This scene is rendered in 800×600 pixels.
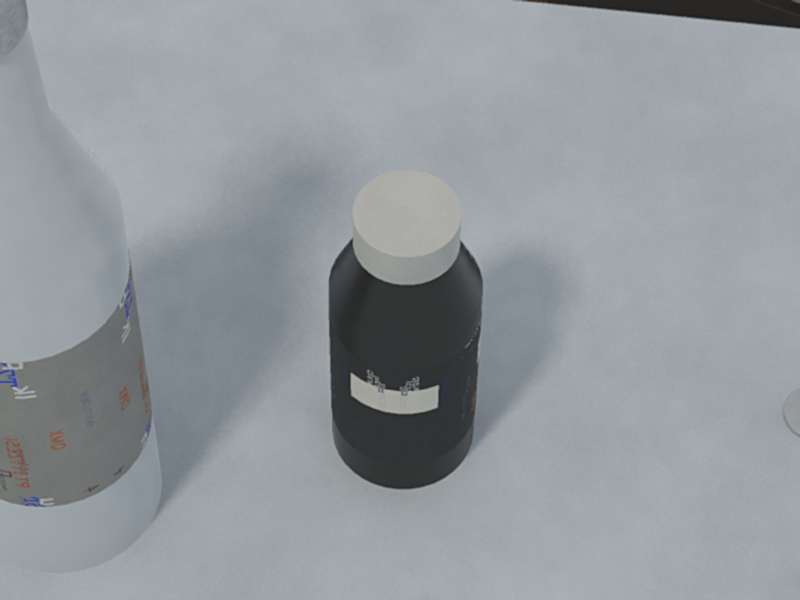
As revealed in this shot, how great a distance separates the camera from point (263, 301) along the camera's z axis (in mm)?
753

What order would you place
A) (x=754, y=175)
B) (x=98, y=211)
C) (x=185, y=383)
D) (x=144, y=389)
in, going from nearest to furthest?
(x=98, y=211)
(x=144, y=389)
(x=185, y=383)
(x=754, y=175)

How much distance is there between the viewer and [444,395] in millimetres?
675

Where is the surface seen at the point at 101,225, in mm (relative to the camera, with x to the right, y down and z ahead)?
(-76, -19, 589)

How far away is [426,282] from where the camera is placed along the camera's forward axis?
63.9 cm

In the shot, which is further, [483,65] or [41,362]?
[483,65]

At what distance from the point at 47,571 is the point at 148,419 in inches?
2.42

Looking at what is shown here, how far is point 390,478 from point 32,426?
0.128m

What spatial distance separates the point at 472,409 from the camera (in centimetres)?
70.3

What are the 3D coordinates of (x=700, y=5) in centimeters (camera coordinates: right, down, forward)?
(20.6, -20.2, 157.8)

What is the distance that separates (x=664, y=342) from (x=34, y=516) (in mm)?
212

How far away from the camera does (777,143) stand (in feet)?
2.603

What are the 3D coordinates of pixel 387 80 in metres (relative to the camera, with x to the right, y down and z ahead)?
(-0.004, -0.077, 0.808)

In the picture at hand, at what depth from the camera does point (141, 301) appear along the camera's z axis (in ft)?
2.470

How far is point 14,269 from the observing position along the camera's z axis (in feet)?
1.888

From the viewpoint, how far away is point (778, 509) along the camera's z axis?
0.710 m

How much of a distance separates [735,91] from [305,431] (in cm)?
20.3

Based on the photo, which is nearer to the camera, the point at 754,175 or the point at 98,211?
the point at 98,211

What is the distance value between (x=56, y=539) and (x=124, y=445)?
0.042 metres

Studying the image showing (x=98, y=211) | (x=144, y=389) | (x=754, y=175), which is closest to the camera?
(x=98, y=211)

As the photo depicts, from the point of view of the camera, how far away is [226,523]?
2.315 feet

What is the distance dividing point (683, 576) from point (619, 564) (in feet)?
0.064
